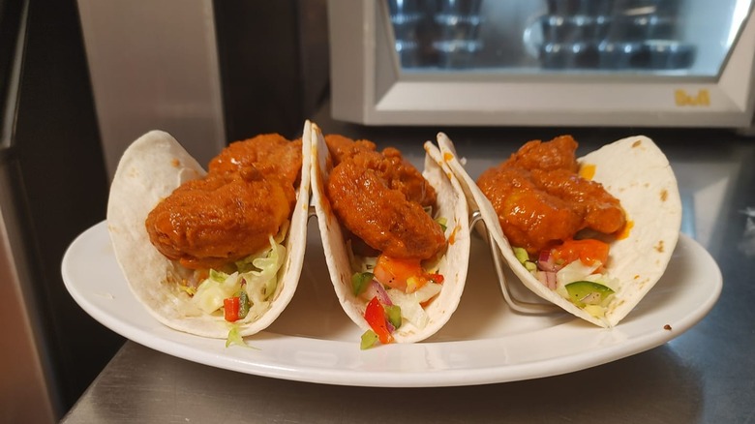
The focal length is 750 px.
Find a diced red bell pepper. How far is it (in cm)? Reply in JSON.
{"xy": [377, 320], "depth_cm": 32.8}
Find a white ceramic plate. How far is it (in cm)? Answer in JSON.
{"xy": [406, 365], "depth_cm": 30.1}
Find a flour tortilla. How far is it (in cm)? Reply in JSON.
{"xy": [641, 208], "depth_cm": 37.6}
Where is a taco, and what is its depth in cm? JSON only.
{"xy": [588, 251], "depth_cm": 37.3}
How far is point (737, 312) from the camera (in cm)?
39.0
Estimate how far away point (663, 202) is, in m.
0.365
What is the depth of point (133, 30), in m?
0.505
